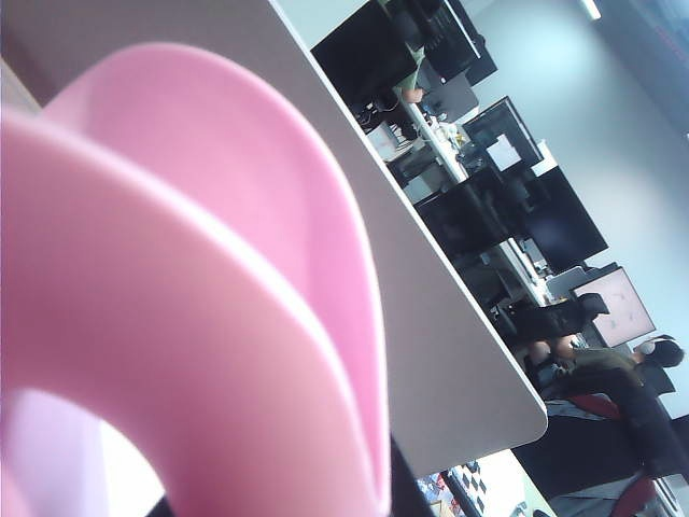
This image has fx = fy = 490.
Give me the range from the camera to point 554,480. (in feet) A rough figure will do.
Answer: 6 feet
I want to know how far point 545,127 is from the camera. (in feet) A rough figure will do.
Answer: 12 feet
Report the depth value at point 403,68. (in feet) A rough figure will do.
Answer: 8 feet
